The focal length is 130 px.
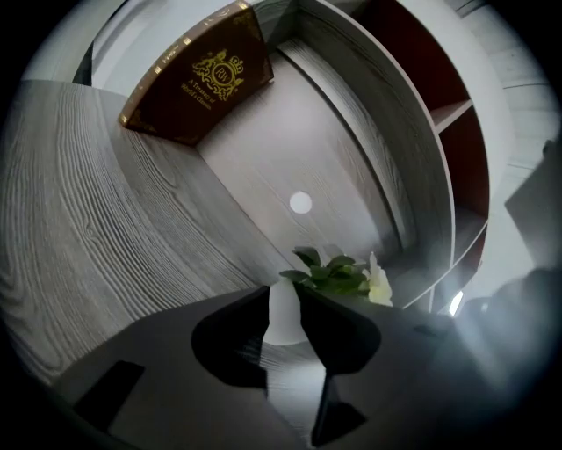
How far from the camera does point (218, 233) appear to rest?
0.175 meters

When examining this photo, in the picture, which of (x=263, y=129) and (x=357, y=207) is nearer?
(x=263, y=129)

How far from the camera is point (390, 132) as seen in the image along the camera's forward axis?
0.172 m

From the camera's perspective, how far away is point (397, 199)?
243 mm

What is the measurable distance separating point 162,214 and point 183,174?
0.306 feet

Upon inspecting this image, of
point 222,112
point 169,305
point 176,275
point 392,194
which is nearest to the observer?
point 169,305

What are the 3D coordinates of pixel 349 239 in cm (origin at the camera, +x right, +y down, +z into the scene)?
(16.1, 3.7, 30.2)

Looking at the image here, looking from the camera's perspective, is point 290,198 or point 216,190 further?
point 290,198

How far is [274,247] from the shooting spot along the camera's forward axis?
312 millimetres

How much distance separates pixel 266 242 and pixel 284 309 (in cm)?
14.6

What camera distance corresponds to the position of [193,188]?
0.580ft

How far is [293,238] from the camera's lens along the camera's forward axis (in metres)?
0.308

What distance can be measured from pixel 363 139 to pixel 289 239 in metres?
0.266

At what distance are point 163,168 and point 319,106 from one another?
284 mm

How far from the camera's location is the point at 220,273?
14.1 centimetres

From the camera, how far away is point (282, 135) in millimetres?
228

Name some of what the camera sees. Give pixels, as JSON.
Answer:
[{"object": "flowers", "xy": [342, 277]}]

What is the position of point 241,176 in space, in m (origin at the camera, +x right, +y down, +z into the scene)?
(-0.085, -0.100, 0.261)
